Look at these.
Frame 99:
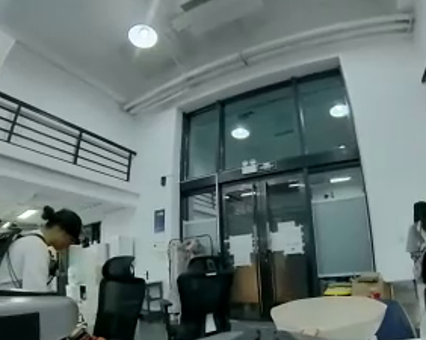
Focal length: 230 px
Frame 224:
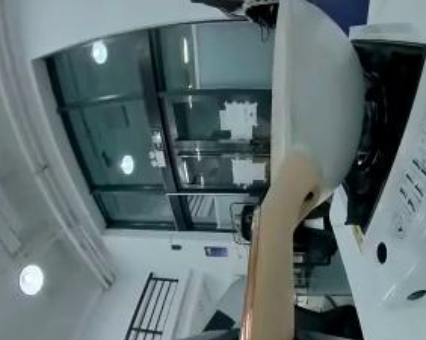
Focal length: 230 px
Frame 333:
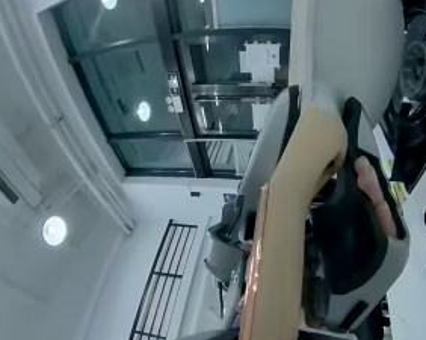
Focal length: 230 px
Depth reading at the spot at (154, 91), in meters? 3.75 meters
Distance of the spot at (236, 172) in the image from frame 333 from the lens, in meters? 4.48 meters
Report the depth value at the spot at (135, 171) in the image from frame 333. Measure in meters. 5.16 meters
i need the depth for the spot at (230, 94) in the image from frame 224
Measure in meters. 3.12 meters
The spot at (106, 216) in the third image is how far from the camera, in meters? 5.71 meters
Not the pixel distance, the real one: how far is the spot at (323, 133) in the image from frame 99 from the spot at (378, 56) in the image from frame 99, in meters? 1.68 meters
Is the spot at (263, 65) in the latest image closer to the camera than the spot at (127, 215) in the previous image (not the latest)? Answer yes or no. yes
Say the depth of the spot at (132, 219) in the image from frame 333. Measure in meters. 5.61 meters
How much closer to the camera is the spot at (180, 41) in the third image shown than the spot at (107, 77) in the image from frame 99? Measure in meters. 2.05 meters
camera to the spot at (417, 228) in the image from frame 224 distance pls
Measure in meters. 0.13 meters
